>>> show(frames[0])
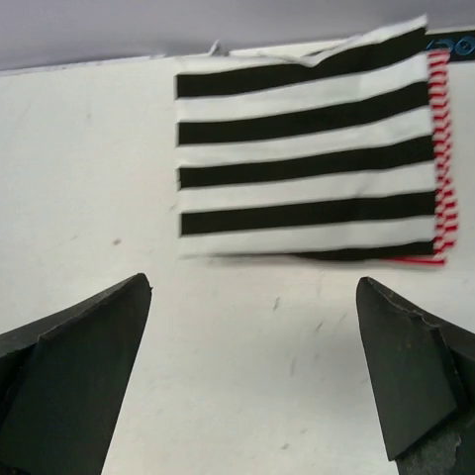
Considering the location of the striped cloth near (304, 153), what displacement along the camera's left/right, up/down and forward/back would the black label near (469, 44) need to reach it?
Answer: 0.164 meters to the left; 0.120 meters down; 0.064 meters back.
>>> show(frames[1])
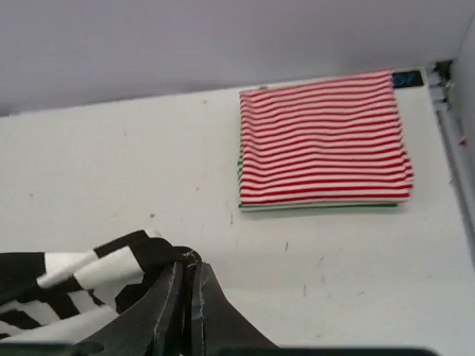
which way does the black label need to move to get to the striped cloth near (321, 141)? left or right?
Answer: Left.
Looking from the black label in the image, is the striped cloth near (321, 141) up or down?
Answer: Down.
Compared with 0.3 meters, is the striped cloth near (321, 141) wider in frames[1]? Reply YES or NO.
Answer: NO.
